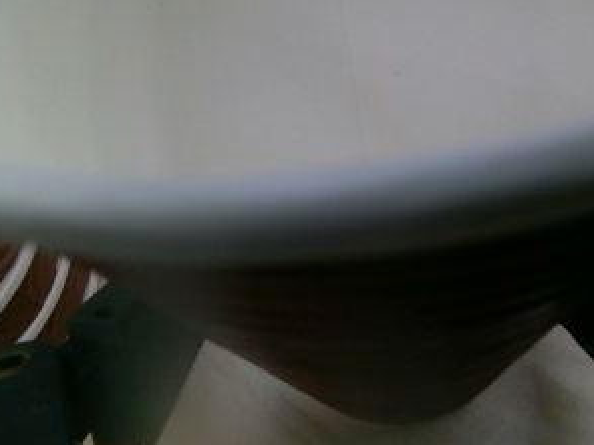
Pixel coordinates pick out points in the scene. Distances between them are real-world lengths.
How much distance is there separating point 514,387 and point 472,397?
0.015 m

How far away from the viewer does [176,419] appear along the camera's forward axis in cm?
12.5

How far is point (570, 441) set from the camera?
96mm

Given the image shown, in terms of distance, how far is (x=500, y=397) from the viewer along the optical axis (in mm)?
106

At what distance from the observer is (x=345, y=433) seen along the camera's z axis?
11.1 cm

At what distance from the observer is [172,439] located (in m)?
0.122

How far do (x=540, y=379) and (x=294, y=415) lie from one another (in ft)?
0.213

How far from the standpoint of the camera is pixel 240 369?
0.128 meters

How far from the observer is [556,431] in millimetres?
98

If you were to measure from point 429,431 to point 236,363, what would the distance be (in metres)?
0.057

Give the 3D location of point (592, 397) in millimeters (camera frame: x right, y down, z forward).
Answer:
(74, 44, 100)

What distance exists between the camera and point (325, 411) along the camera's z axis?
0.378 ft

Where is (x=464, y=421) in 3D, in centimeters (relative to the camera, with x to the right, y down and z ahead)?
(4.2, 5.0, 10.5)

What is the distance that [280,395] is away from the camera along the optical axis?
0.121m

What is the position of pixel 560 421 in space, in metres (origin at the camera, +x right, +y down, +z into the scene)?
(0.064, 0.049, 0.099)
